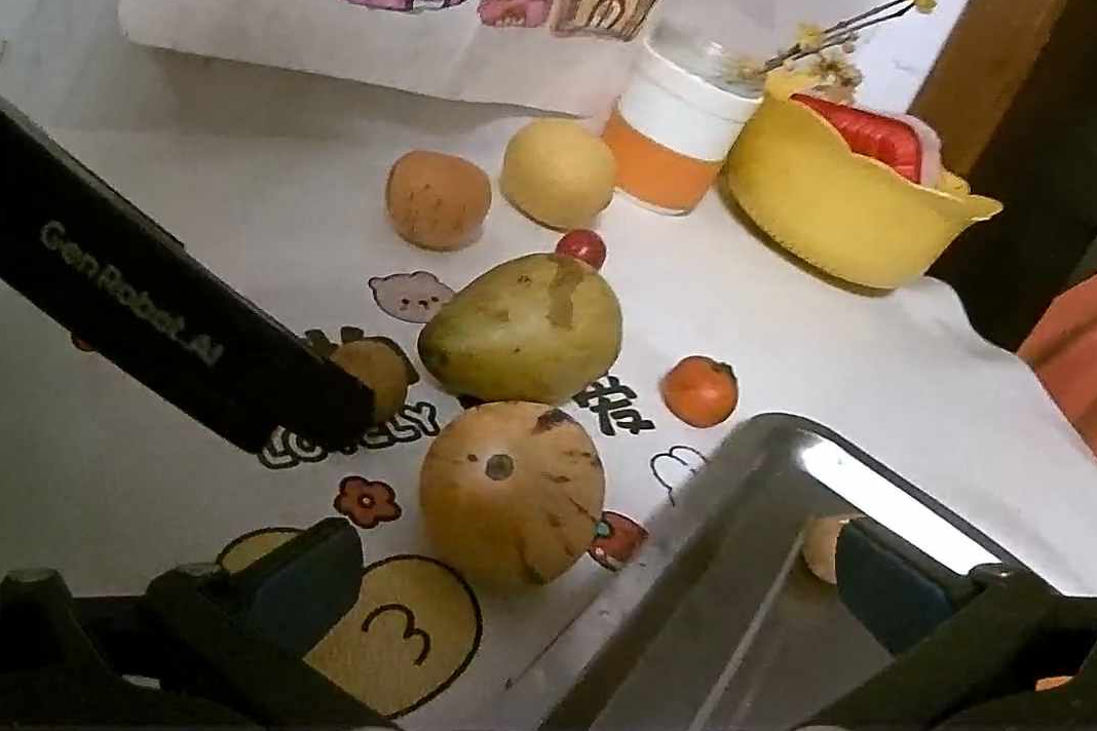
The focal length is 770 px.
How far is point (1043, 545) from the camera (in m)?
0.359
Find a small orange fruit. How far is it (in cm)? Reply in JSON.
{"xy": [702, 391], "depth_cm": 30.7}
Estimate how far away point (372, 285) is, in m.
0.295
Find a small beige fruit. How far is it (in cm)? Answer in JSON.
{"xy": [559, 172], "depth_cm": 37.9}
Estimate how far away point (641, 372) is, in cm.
33.0
